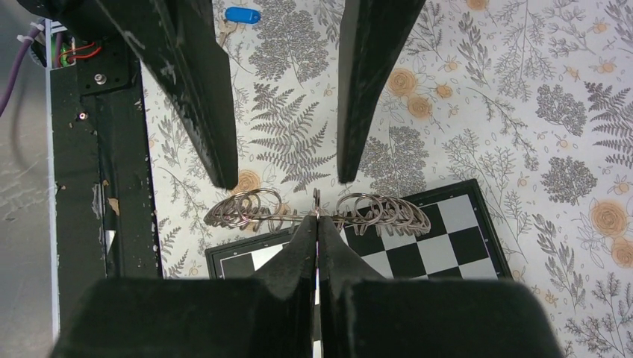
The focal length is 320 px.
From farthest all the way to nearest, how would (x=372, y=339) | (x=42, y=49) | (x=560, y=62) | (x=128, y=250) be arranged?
1. (x=42, y=49)
2. (x=560, y=62)
3. (x=128, y=250)
4. (x=372, y=339)

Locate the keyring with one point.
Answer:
(381, 209)

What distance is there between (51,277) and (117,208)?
10.9 cm

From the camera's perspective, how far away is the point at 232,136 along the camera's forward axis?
126 mm

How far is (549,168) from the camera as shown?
38.3cm

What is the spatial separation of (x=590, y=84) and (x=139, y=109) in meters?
0.581

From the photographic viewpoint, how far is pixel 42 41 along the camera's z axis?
0.453 metres

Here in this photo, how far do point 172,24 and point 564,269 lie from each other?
440 mm

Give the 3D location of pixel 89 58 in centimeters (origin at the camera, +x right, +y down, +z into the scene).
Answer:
(-31.4, -16.9, 43.5)

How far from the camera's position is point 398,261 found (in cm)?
34.9

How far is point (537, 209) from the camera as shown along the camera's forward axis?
1.226 feet

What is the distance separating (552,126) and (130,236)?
53.4 cm

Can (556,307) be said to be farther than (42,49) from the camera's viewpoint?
No

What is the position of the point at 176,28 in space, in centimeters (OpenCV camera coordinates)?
(-3.8, -4.1, 8.5)

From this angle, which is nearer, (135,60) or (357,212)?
(357,212)

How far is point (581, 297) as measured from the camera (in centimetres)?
35.2

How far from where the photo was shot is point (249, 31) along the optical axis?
44.1cm

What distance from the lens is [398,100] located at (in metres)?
0.410
